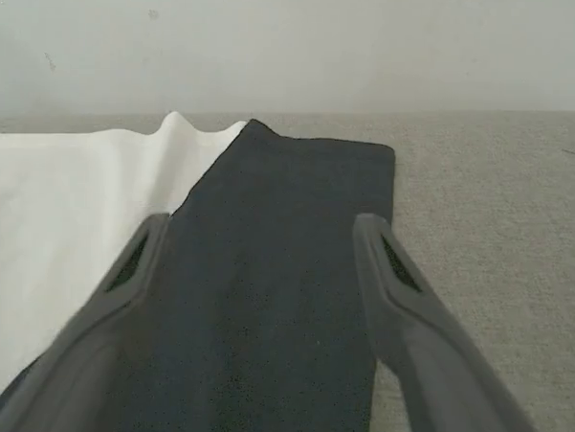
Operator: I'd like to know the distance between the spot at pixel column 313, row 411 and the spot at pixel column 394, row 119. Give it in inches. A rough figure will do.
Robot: 10 inches
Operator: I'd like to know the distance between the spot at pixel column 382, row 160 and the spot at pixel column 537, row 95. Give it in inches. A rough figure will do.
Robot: 11 inches
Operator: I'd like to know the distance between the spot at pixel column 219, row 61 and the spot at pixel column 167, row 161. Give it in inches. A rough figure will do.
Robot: 9 inches
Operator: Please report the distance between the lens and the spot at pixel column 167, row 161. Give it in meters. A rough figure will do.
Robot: 0.29 meters
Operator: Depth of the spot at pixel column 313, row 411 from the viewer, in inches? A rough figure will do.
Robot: 7 inches
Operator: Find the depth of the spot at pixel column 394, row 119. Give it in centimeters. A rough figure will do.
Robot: 37 centimeters
